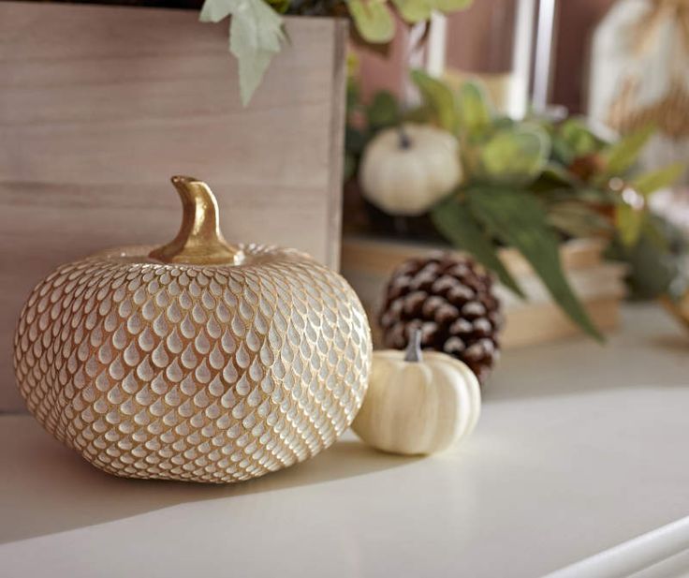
Q: Distance between the green leaf near <531, 243> and the pine cone near <445, 309> please
A: 12.6cm.
Q: I'm about to grab the gold pumpkin near <194, 354>. How wide is it?
A: 17.2cm.
Q: What is the depth value of the white pumpkin in background near <417, 401>?
A: 80.0cm.
Q: How wide is the pine cone, so I know how far to open the claw?
A: 7.7cm.
Q: What's the minimum gripper opening that fits around the white pumpkin in background near <417, 401>?
A: 6.8cm.
Q: The pine cone and the gold pumpkin near <194, 354>: which is further from the camera?
A: The pine cone.
